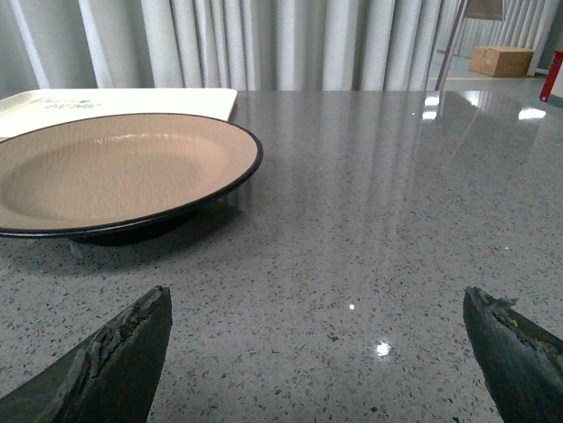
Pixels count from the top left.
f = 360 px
<question>Can you tell how far pixel <294, 293> is from the camera, in inches? A rough figure will do. Format: JSON</question>
<answer>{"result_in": 8}</answer>
<question>I want the one farther from the camera, the cream tray at <107, 100> or the beige plate at <107, 167>. Format: JSON</question>
<answer>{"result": "cream tray"}</answer>
<question>Find the real distance, not the image one, between the cream tray at <107, 100> and pixel <424, 55>. (in inches) A rough figure will do. Format: JSON</question>
<answer>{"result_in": 23}</answer>
<question>Estimate the distance between the camera and pixel <286, 27>. (in inches) A rough figure will do. Format: JSON</question>
<answer>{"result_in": 26}</answer>
<question>What's the z-distance of pixel <424, 55> from the camera, in inches? A rough figure will do. Format: JSON</question>
<answer>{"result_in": 27}</answer>
<question>Do you think pixel <430, 259> or pixel <365, 18> is closer to the camera? Format: JSON</question>
<answer>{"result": "pixel <430, 259>"}</answer>
